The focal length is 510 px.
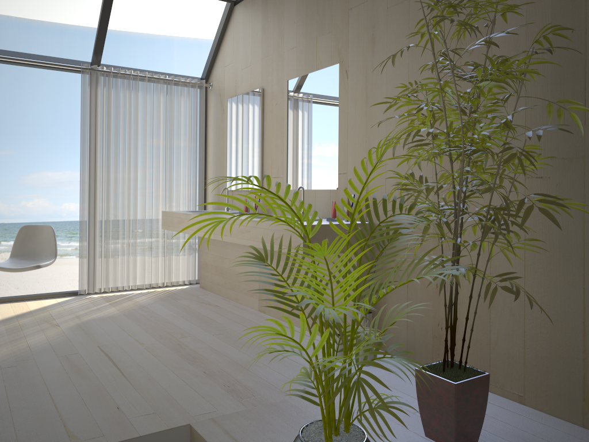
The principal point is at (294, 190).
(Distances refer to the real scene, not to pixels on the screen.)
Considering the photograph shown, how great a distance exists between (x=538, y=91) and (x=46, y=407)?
8.51 ft

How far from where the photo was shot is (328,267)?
4.62ft

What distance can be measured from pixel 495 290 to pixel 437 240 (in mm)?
906

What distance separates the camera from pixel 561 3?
2194 millimetres

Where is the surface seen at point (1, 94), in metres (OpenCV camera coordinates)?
(-7.62, -2.49, 13.23)

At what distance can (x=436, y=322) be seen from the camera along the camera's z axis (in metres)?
2.75

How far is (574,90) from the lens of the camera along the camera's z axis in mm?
2142

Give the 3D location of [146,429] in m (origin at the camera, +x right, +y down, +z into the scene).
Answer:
(-0.59, 0.96, 2.05)

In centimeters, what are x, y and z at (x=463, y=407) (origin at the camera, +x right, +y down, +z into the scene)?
(62, 80, 188)

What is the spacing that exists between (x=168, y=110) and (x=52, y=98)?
10346 millimetres

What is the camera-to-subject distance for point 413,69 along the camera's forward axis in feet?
9.54

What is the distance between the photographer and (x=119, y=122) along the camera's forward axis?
4727 millimetres

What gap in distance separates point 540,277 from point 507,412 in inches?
24.1

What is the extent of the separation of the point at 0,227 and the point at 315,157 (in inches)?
486

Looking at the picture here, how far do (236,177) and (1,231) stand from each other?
14.1m

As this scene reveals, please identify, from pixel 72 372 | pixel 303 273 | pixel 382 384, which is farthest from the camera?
pixel 303 273

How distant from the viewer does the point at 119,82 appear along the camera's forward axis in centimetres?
473

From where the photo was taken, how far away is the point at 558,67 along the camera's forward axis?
2200 millimetres

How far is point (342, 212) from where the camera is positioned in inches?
58.7

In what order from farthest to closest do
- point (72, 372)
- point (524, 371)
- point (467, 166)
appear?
point (72, 372)
point (524, 371)
point (467, 166)

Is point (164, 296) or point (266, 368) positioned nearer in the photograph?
point (266, 368)

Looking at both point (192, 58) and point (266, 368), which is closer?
point (266, 368)

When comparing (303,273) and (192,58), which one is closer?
(303,273)
